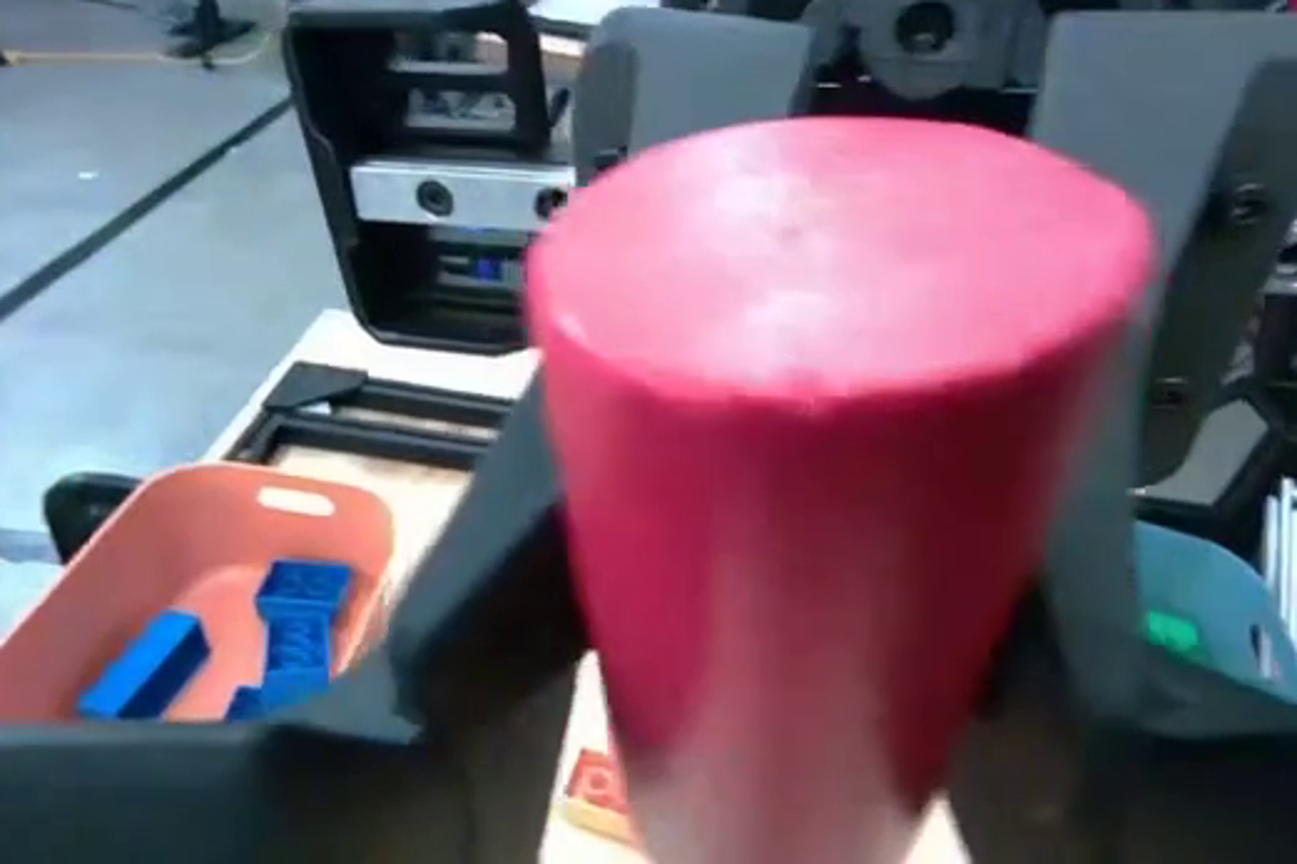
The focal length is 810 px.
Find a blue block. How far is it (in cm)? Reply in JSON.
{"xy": [140, 680], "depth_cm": 40.2}
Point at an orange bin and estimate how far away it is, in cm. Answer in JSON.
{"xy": [225, 516], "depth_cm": 48.2}
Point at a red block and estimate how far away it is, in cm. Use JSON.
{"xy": [837, 290], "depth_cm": 5.4}
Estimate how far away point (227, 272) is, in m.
2.34
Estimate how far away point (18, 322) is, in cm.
202.3
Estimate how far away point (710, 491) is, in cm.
5.1
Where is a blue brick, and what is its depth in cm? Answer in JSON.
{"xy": [307, 628], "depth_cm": 45.0}
